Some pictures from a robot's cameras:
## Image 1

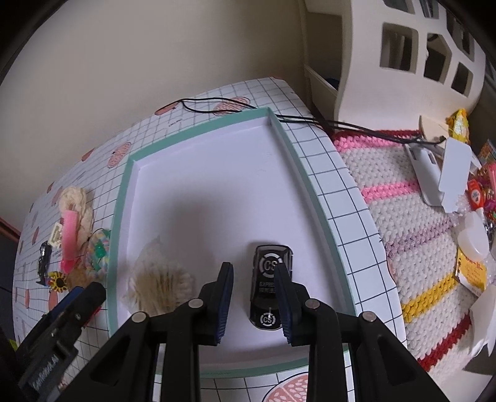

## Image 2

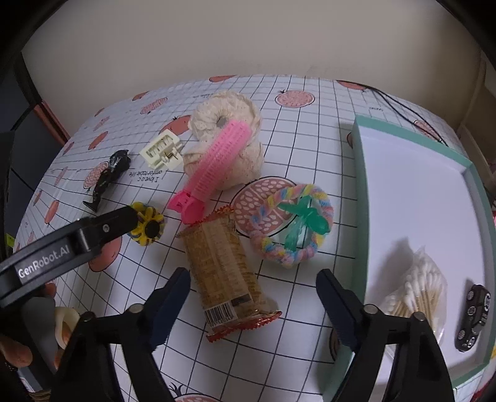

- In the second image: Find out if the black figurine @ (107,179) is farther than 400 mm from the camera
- no
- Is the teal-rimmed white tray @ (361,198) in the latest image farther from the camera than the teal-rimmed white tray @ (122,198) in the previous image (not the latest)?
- no
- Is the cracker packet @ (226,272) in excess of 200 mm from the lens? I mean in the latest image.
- no
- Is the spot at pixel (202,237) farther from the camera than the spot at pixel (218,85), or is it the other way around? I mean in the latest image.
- the spot at pixel (218,85)
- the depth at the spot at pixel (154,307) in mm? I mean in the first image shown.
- 140 mm
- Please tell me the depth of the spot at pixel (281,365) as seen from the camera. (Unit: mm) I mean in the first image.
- 115 mm
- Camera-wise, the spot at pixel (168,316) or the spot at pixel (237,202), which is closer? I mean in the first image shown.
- the spot at pixel (168,316)
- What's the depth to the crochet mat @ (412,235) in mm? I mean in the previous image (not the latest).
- 161 mm
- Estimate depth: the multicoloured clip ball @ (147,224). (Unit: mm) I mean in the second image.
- 155 mm
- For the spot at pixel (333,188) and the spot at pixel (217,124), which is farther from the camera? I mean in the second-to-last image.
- the spot at pixel (217,124)
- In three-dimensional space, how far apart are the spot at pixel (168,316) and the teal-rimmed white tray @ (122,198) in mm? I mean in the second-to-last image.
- 216 mm
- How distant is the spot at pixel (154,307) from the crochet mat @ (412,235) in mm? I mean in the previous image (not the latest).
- 278 mm
